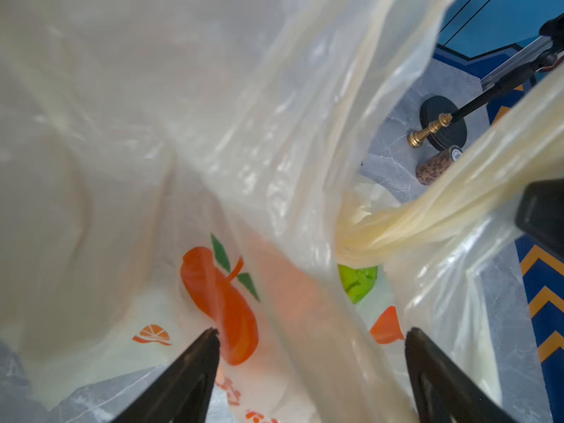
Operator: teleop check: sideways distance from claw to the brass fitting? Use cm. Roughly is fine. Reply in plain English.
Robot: Just about 19 centimetres right.
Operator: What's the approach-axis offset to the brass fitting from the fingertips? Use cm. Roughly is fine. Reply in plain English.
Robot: 37 centimetres along the approach axis.
